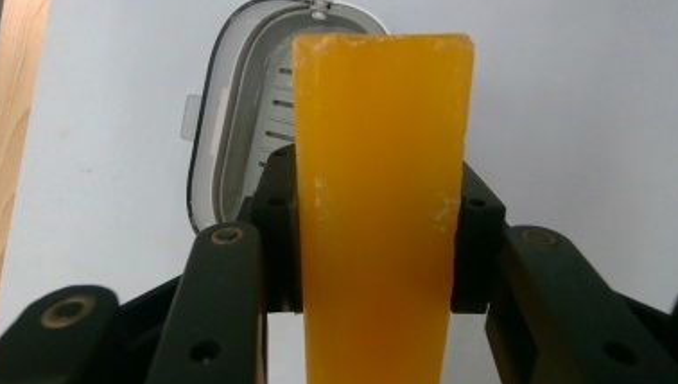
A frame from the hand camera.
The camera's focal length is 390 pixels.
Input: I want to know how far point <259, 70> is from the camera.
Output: Approx. 19.9 cm.
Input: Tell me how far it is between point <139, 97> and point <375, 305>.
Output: Approx. 22.8 cm.
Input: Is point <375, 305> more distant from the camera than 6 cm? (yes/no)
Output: Yes.
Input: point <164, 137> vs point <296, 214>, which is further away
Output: Point <164, 137>.
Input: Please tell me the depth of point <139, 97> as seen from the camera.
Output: Approx. 24.6 cm.
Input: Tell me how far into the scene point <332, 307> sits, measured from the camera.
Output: Approx. 8.4 cm.
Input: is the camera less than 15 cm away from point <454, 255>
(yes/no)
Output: Yes.
